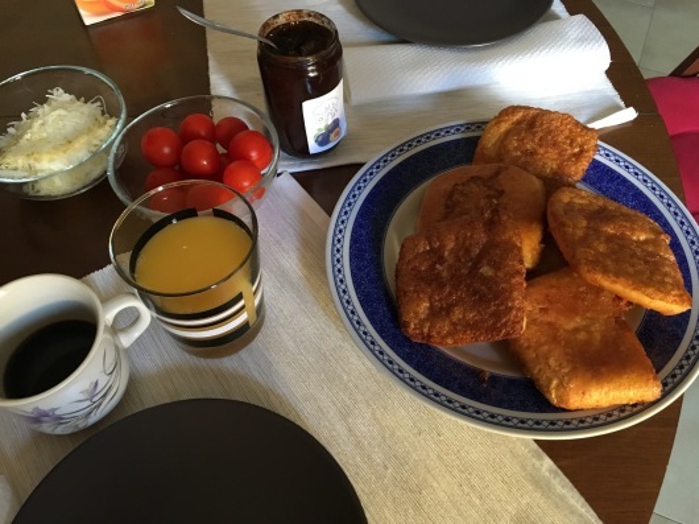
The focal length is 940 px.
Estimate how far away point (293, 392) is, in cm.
64.4
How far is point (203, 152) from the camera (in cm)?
71.6
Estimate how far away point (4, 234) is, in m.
0.736
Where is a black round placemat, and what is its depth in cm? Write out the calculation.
Location: (197, 470)
Edges: (46, 475), (339, 467)
Size in the image = sqrt((339 - 46)**2 + (475 - 467)**2) = 293 px
Actual size ~ 18.3 cm
Depth = focal length * actual size / size in the image = 940 * 18.3 / 293 = 58.7 cm
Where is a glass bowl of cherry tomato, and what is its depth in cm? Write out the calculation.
Location: (195, 148)
Edges: (110, 157), (278, 140)
Size in the image = sqrt((278 - 110)**2 + (157 - 140)**2) = 169 px
Actual size ~ 13.5 cm
Depth = focal length * actual size / size in the image = 940 * 13.5 / 169 = 75.1 cm
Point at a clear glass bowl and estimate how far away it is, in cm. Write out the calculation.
Location: (170, 118)
Edges: (110, 157), (271, 124)
Size in the image = sqrt((271 - 110)**2 + (157 - 124)**2) = 164 px
Actual size ~ 13.4 cm
Depth = focal length * actual size / size in the image = 940 * 13.4 / 164 = 76.8 cm
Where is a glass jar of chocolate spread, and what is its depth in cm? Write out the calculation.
Location: (303, 81)
Edges: (294, 9), (313, 155)
Size in the image = sqrt((313 - 294)**2 + (155 - 9)**2) = 147 px
Actual size ~ 11.3 cm
Depth = focal length * actual size / size in the image = 940 * 11.3 / 147 = 72.3 cm
